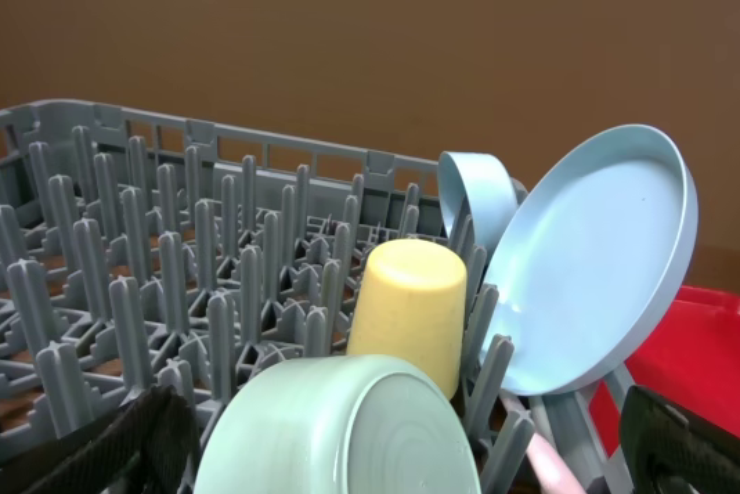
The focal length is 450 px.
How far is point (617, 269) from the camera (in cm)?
26.4
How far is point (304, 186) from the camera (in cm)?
43.0
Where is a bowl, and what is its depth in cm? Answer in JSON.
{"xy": [365, 429], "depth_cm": 15.0}
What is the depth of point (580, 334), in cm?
27.2
